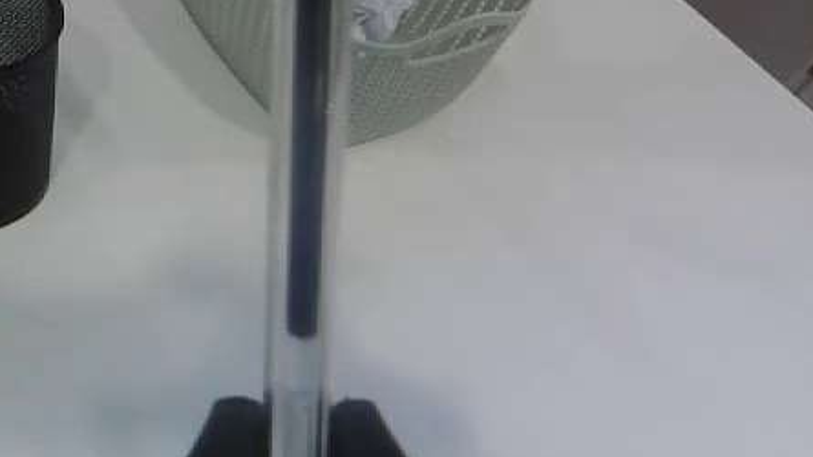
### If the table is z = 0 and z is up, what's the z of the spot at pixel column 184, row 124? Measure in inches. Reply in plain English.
Measured up from the table, the spot at pixel column 184, row 124 is at 0.0 inches.

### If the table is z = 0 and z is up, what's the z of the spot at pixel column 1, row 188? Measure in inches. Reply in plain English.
The spot at pixel column 1, row 188 is 1.1 inches above the table.

